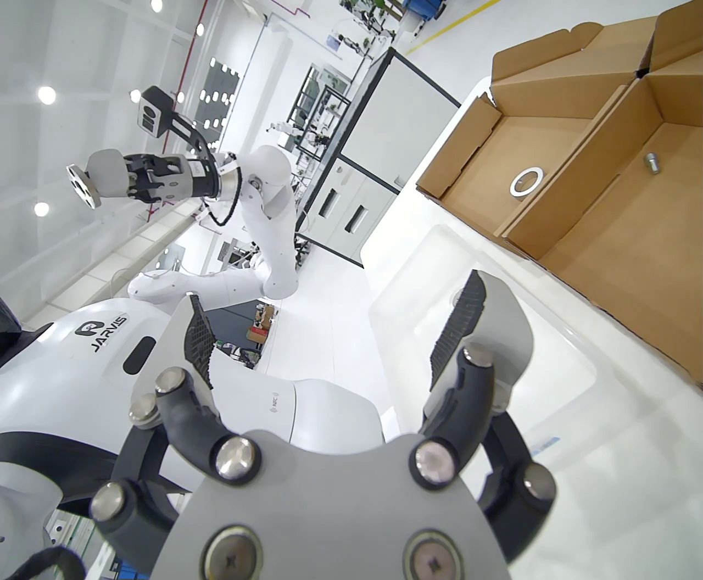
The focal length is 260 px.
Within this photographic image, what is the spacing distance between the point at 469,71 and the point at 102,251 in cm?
698.4

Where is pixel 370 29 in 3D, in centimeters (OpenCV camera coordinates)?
(62.0, -443.8, 439.5)

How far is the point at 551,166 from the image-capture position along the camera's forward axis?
1.185ft

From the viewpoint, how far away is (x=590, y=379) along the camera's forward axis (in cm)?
23.0

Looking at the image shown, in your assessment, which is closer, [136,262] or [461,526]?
[461,526]

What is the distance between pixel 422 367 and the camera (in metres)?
0.439

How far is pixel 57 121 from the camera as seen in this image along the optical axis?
11.246ft

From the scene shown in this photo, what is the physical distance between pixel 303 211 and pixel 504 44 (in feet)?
7.604

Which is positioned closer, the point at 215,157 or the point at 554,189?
the point at 554,189

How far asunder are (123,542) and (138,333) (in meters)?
0.430

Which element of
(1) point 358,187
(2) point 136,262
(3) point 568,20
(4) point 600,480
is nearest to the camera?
(4) point 600,480

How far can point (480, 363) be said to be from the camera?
0.072m

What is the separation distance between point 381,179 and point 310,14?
6075mm

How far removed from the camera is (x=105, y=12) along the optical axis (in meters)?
3.253

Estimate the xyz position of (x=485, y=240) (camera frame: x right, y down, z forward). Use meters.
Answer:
(0.249, -0.067, 0.429)

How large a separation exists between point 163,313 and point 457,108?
3.628ft

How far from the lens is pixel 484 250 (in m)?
0.422

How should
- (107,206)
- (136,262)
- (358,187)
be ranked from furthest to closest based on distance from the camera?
(136,262)
(107,206)
(358,187)

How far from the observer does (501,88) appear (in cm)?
45.7

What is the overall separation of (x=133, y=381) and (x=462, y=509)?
1.434 feet

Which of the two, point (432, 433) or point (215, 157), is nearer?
point (432, 433)

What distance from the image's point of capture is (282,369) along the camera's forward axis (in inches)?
152.12

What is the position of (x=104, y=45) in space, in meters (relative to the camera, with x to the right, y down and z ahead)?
(-3.376, -3.470, 3.513)
